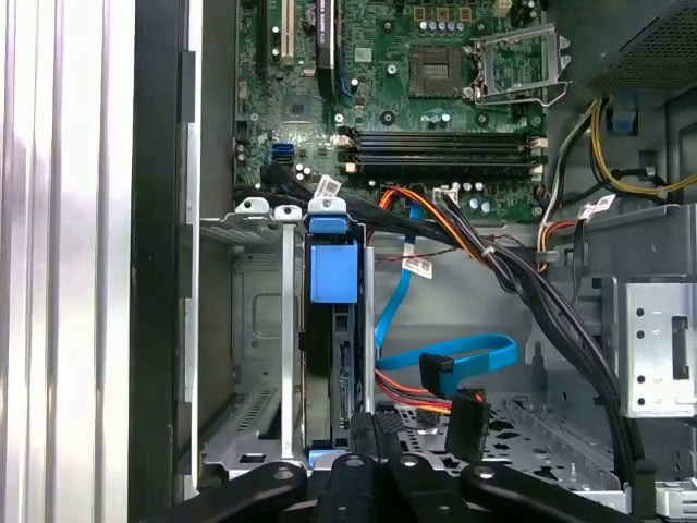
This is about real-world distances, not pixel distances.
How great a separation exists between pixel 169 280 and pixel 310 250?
6.2 cm

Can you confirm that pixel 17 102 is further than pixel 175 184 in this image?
Yes

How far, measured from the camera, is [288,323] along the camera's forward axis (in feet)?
0.652

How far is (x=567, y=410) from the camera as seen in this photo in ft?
1.024

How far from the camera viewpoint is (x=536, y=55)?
0.344 metres

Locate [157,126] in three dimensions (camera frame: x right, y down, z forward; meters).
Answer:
(-0.080, -0.060, 0.181)

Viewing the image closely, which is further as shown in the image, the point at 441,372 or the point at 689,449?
the point at 689,449

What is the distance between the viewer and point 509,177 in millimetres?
341

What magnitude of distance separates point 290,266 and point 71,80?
0.996ft

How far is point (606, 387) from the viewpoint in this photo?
0.223 meters

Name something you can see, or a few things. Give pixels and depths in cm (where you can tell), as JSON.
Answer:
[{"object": "disk", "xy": [332, 328], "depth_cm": 20.2}, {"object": "blue data cable", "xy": [468, 351]}]

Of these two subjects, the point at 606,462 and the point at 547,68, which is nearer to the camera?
the point at 606,462

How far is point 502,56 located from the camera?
13.52 inches

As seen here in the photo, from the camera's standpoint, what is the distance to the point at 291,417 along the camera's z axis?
0.199 meters

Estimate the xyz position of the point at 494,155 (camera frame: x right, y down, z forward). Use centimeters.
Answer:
(11.6, -8.8, 33.5)

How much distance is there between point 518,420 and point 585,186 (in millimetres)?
195

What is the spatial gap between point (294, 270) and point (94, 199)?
248mm

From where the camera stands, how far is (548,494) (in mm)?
100
